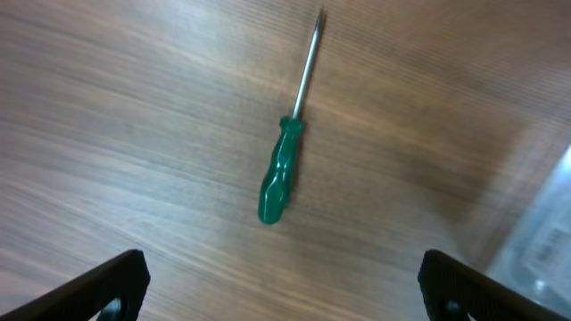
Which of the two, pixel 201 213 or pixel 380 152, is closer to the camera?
pixel 380 152

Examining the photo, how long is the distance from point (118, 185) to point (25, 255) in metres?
0.110

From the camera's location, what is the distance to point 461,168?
0.624 ft

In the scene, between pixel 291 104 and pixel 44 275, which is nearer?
pixel 291 104

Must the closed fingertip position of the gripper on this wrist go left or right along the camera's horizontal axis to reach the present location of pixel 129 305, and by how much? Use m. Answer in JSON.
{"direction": "left", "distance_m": 0.046}

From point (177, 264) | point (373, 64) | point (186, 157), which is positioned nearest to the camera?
point (373, 64)

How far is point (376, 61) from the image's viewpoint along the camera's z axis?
17.6 centimetres

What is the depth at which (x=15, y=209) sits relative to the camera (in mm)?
222

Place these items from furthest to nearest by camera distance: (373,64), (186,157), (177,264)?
(177,264)
(186,157)
(373,64)

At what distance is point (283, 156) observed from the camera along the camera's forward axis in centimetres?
18.0

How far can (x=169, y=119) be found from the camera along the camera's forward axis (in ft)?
0.635

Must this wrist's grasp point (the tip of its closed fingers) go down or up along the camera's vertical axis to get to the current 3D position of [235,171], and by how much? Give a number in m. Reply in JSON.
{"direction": "up", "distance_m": 0.027}

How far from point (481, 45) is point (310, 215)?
15.0 centimetres

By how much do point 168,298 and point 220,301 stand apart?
4.4cm

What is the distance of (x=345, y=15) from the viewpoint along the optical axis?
0.170 m

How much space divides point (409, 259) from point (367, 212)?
1.99 inches

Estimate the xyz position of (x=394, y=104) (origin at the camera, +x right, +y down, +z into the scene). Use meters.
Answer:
(0.068, -0.036, 0.182)

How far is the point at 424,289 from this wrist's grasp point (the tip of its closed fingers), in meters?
0.047

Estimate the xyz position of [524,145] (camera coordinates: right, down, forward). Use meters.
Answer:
(0.152, -0.010, 0.183)

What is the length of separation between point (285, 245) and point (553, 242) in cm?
16.4

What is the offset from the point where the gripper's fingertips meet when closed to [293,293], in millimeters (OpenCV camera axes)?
(6, 70, 131)

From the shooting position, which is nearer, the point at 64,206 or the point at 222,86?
the point at 222,86

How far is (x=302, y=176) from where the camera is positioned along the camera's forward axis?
199 mm

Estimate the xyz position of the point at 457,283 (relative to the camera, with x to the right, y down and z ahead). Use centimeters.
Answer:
(4.5, 3.2, 7.5)

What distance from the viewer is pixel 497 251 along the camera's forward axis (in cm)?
20.5

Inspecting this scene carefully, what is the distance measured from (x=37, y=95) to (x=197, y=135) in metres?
0.113

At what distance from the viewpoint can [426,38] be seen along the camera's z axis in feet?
0.558
